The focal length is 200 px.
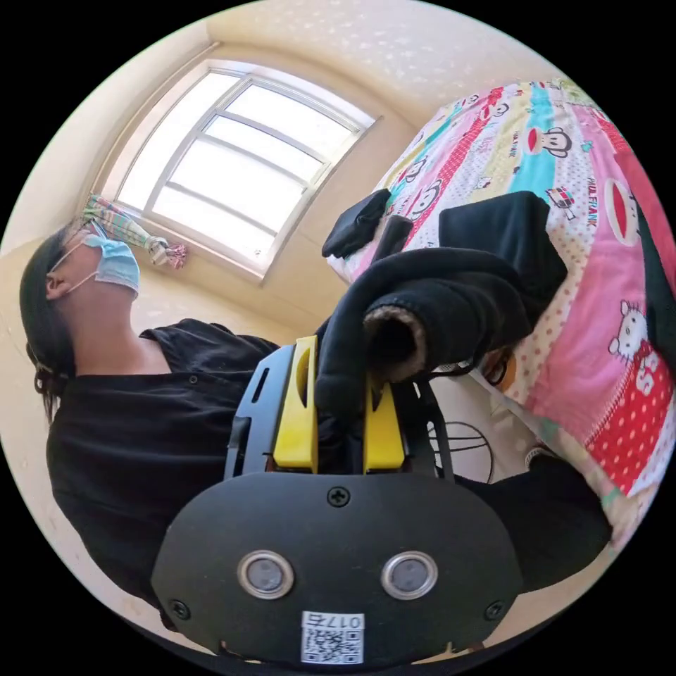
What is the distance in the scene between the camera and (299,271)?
165.5cm

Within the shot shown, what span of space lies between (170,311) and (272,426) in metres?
1.48

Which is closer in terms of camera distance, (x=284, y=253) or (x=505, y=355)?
(x=505, y=355)

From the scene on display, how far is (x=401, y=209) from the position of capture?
68.6 cm

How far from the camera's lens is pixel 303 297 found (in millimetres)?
1785

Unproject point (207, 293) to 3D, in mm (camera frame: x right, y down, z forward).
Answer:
(-1163, -448, 1497)

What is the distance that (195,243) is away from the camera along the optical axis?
131.3 centimetres

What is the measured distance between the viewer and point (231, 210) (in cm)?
140.5

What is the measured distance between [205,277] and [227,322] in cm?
55.9

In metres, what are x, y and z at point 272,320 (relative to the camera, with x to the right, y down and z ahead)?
(-0.635, -0.230, 1.842)

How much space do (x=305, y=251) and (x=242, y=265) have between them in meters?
0.59

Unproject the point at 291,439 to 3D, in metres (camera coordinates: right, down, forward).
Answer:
(-0.017, 0.034, 0.065)

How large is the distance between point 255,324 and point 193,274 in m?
0.75

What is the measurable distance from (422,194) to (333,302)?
135.3cm

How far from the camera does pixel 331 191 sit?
1.36m

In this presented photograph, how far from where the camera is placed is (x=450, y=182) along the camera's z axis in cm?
45.5

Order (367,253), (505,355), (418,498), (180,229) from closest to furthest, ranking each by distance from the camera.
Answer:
(418,498) → (505,355) → (367,253) → (180,229)

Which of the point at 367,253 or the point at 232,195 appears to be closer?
the point at 367,253

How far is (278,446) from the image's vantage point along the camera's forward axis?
0.06 metres

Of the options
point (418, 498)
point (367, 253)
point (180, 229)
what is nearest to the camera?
point (418, 498)

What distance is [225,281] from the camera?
5.077ft

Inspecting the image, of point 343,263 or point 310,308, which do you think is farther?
point 310,308

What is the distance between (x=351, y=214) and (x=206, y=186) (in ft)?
5.14
